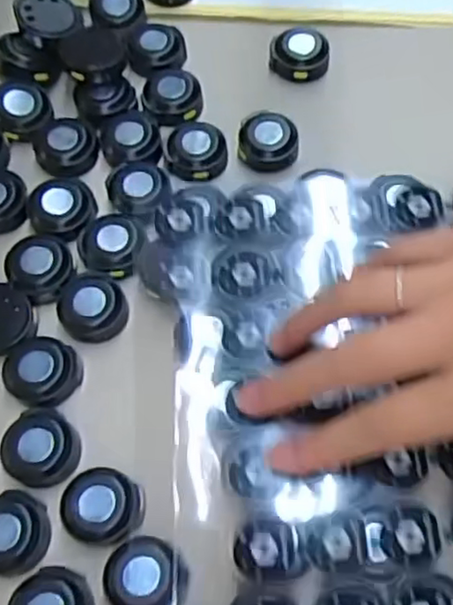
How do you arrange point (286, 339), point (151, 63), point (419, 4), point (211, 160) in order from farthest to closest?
point (419, 4)
point (151, 63)
point (211, 160)
point (286, 339)

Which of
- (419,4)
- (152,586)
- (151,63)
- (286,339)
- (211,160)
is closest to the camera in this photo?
(152,586)

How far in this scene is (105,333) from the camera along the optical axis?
283 millimetres

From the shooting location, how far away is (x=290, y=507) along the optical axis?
9.34 inches

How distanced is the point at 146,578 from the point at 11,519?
0.188ft

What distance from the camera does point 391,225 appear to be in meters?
0.29

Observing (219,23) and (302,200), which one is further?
(219,23)

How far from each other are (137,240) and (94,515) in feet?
0.40

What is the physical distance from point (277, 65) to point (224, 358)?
0.551 ft

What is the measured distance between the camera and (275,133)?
0.32 meters

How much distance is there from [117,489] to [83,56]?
216 millimetres

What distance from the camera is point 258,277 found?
11.11 inches

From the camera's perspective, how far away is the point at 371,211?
0.958ft

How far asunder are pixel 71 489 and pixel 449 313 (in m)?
0.16

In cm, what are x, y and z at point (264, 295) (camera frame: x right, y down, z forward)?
(1.7, -0.3, 27.9)

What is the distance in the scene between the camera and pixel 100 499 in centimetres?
24.5

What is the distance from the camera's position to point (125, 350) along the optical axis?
28.8cm

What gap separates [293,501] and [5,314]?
14.7cm

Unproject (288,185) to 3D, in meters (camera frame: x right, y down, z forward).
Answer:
(0.029, -0.054, 0.304)

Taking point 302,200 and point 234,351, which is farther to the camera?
point 302,200

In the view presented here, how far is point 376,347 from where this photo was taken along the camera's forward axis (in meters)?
0.22

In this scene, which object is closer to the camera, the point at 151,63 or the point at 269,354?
the point at 269,354

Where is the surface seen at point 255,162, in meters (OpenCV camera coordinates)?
(0.014, -0.067, 0.317)
